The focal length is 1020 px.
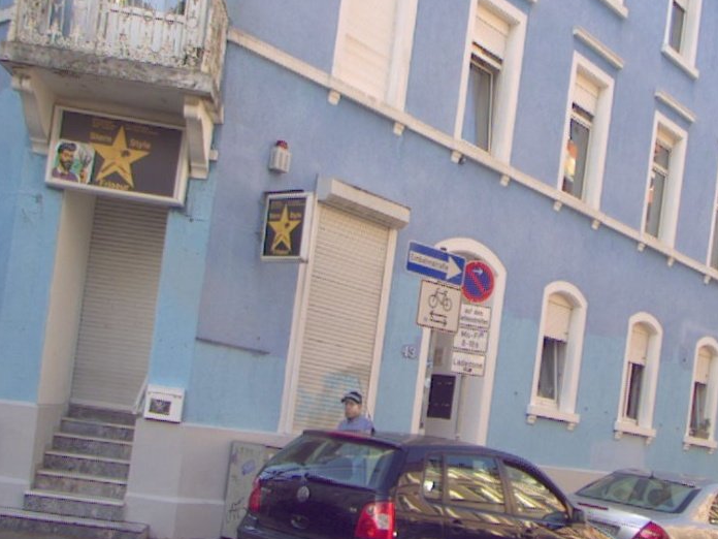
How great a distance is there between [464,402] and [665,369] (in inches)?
218

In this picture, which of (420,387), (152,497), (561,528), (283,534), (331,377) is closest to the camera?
(283,534)

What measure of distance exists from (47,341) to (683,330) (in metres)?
12.3

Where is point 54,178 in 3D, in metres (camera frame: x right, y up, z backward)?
(-3.05, 0.85, -10.76)

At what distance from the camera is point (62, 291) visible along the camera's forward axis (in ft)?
36.5

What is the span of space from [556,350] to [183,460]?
7707mm

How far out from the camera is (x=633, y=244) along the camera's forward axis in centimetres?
1740

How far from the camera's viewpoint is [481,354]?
33.9 feet

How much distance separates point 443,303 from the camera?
1010 cm

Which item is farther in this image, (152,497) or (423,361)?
(423,361)

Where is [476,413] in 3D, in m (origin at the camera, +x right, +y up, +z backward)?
(1.68, -1.97, -14.38)

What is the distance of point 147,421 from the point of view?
10452 millimetres

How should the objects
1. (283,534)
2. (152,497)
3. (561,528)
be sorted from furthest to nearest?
(152,497), (561,528), (283,534)

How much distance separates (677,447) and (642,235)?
409 cm

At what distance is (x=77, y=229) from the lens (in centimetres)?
1150

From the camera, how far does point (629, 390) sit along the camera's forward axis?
58.5ft

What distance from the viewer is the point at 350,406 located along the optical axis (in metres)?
10.5

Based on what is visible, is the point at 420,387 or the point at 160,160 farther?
the point at 420,387

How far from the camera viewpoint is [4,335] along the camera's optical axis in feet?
35.0

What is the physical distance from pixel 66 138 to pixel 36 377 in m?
2.34

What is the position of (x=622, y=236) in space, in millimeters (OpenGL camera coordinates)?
(4413, 523, -16992)

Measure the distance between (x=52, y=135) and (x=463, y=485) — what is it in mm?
5659

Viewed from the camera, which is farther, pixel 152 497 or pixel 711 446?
pixel 711 446
